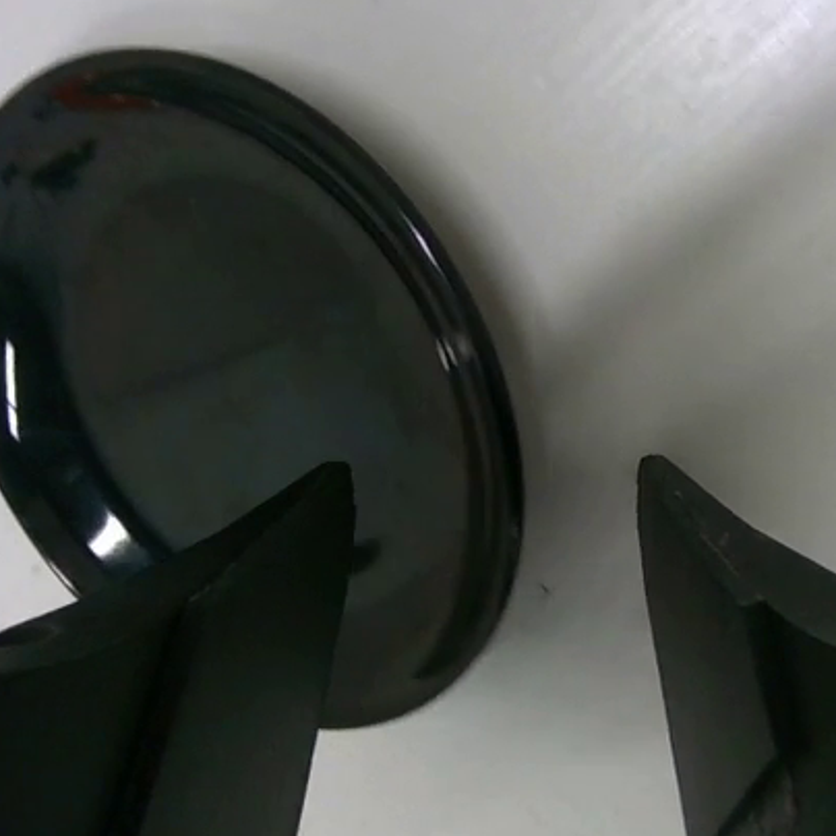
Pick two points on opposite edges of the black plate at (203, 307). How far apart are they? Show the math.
Physical size ≈ 14.8 cm
Edges: (30, 83), (436, 692)
Apparent size = √((436 − 30)² + (692 − 83)²) = 732 px
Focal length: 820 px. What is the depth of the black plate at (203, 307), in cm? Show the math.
Distance = focal length × physical size / apparent size = 820 × 14.8 / 732 = 16.6 cm
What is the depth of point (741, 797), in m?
0.081
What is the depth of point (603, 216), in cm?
13.8
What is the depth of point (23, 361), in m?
0.195
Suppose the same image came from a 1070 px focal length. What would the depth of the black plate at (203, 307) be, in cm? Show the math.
Distance = focal length × physical size / apparent size = 1070 × 14.8 / 732 = 21.6 cm
